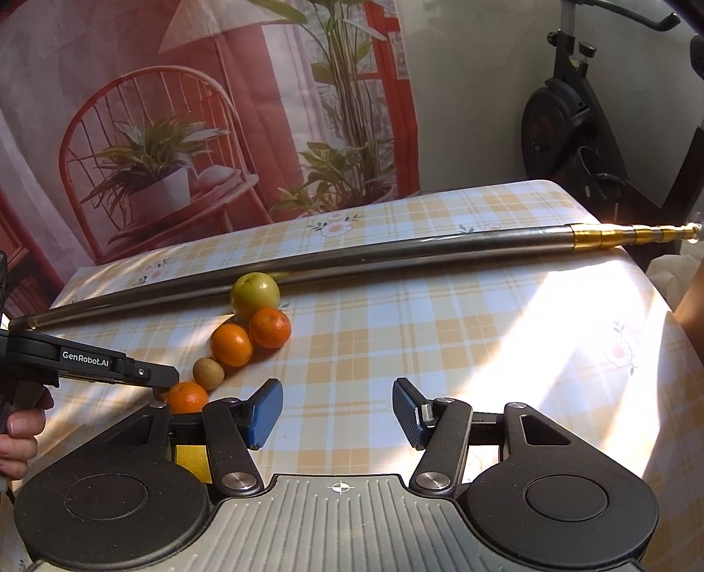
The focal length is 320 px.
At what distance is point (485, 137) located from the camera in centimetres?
112.0

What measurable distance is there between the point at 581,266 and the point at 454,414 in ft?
0.936

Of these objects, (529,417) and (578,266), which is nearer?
(529,417)

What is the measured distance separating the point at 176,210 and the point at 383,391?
631mm

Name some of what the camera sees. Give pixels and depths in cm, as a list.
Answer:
- worktop [550,317]: 23.6 cm

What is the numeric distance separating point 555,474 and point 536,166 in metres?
1.254

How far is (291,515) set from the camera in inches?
1.93

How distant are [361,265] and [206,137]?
528 millimetres

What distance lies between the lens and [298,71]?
0.608 meters

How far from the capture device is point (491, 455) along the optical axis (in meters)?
0.172

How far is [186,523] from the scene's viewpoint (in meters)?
0.043

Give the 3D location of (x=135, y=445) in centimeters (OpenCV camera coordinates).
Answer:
(-4.7, 3.2, 6.1)

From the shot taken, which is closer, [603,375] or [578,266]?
[603,375]

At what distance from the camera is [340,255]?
1.016ft

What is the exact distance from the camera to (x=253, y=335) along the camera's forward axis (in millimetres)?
269

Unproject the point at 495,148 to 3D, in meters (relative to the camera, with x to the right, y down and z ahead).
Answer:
(0.662, -0.663, 1.145)

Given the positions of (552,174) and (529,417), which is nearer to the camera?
(529,417)

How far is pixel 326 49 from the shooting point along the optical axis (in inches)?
23.57
